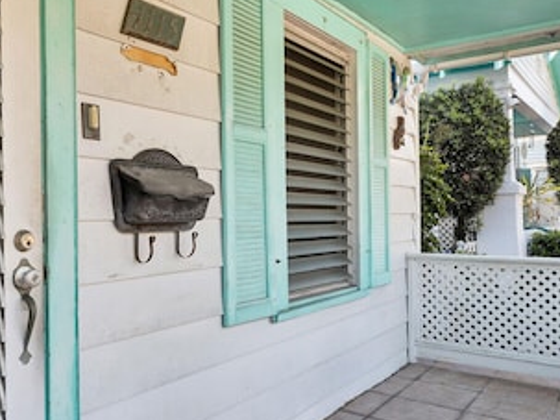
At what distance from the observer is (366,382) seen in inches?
144

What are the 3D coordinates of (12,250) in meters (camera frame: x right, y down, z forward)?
(-0.76, 0.11, 1.48)

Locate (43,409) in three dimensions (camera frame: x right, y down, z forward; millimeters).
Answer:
(-700, 587, 1564)

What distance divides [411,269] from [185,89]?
2.77 m

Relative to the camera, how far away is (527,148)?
17645mm

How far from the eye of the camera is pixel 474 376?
13.2 ft

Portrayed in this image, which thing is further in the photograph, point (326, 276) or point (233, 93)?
point (326, 276)

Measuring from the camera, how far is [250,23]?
251cm

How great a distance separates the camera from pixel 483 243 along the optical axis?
739cm

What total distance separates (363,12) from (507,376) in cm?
267

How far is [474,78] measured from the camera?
24.6 ft

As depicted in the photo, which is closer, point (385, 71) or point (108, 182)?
point (108, 182)

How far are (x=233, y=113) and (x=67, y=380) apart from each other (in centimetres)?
127

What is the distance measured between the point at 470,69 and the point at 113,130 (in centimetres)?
684

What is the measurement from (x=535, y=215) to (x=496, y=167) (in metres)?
6.25

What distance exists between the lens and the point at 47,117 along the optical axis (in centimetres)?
157

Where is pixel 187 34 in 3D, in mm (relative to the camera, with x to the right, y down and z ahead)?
(-375, -703, 2166)

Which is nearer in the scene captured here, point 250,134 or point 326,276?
point 250,134

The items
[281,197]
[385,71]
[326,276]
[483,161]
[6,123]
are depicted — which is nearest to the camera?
[6,123]

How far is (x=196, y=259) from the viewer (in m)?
2.18

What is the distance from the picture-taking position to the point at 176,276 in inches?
82.1

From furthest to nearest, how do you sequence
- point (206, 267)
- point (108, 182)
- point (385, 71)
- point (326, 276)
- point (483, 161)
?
point (483, 161)
point (385, 71)
point (326, 276)
point (206, 267)
point (108, 182)

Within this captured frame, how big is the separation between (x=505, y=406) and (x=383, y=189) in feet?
4.90
